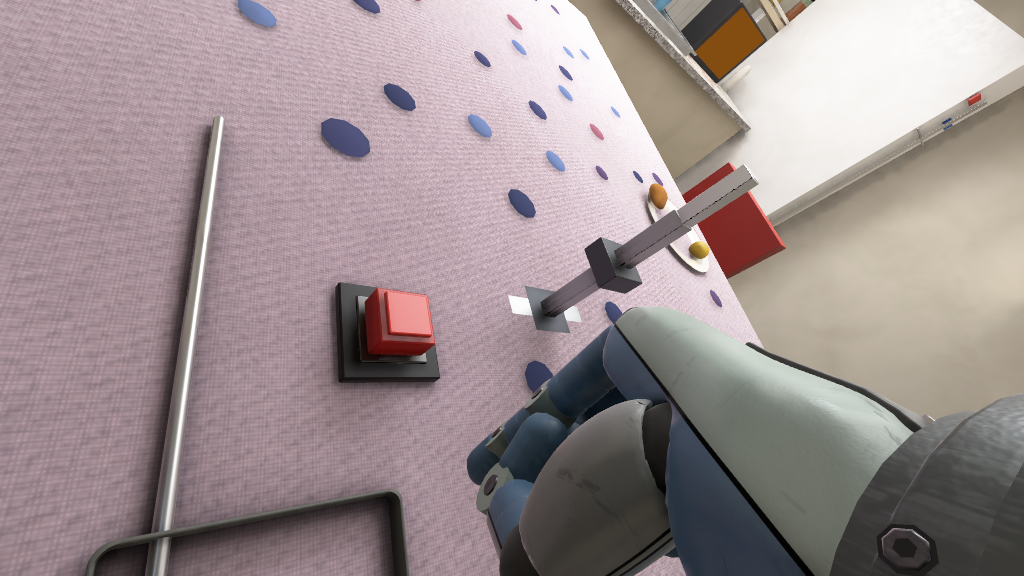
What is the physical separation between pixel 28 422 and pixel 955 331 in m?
3.65

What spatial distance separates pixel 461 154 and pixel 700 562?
2.225 feet

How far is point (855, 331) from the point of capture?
2778mm

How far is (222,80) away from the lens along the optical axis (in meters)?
0.45

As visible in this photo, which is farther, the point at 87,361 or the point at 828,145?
the point at 828,145

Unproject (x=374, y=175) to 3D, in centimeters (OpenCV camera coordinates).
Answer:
(-17.5, -14.3, 52.2)

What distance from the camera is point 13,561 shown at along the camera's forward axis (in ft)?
0.70

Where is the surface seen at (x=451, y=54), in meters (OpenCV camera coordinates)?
(-0.123, -0.474, 0.832)

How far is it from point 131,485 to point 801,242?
3752 mm

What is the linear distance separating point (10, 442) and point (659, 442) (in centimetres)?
35.5

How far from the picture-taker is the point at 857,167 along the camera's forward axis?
2662 millimetres

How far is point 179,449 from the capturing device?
26.7 cm

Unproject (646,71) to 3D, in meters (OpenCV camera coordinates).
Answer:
(0.815, -1.312, 2.485)

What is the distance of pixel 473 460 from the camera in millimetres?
140

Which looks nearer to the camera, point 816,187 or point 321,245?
point 321,245

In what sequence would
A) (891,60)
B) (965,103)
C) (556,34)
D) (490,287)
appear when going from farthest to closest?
1. (891,60)
2. (965,103)
3. (556,34)
4. (490,287)

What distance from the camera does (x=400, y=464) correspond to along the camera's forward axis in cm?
36.5

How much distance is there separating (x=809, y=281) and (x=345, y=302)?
3.52 m

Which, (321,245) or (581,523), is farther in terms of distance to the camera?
(321,245)

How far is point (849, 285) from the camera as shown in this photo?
9.307 ft

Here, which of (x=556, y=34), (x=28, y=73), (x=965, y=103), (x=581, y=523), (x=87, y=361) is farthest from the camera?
(x=965, y=103)

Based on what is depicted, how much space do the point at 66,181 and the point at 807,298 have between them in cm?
368.6

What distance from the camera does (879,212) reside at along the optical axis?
277.1 centimetres
